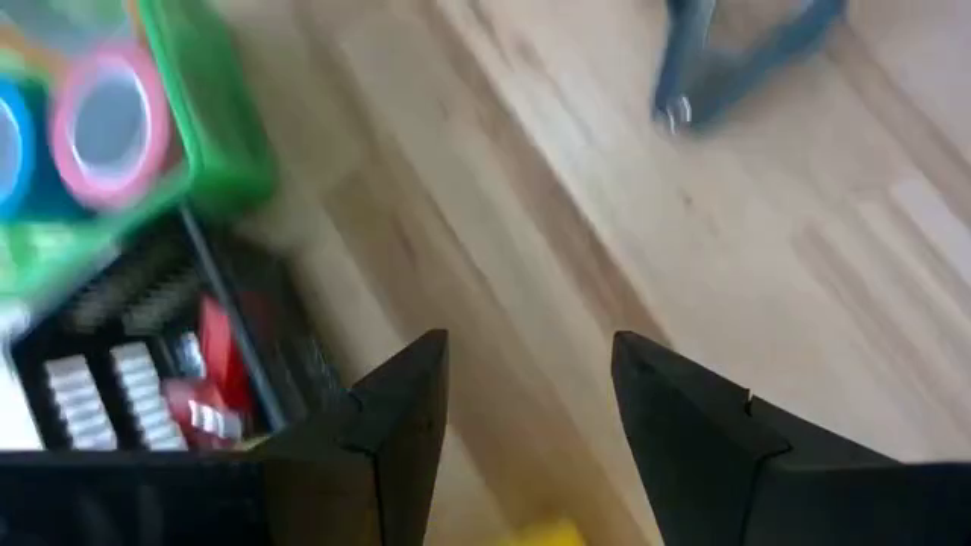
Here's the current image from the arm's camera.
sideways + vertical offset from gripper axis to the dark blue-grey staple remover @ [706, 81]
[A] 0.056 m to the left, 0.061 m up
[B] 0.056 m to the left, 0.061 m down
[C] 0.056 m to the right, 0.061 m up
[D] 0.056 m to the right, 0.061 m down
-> [C] 0.056 m to the right, 0.061 m up
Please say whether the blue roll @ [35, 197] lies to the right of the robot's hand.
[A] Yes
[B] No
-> [B] No
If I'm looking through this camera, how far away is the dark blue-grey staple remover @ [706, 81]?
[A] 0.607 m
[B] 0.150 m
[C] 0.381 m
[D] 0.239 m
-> [B] 0.150 m
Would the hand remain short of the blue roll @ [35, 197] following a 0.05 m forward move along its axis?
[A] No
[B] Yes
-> [B] Yes
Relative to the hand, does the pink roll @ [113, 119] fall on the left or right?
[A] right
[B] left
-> [B] left
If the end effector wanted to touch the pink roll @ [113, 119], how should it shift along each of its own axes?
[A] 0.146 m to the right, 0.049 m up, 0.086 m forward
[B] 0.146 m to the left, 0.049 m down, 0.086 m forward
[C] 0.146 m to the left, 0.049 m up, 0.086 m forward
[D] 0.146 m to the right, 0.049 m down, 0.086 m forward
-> [C] 0.146 m to the left, 0.049 m up, 0.086 m forward
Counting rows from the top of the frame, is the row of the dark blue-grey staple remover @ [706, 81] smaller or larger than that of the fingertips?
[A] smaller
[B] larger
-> [A] smaller
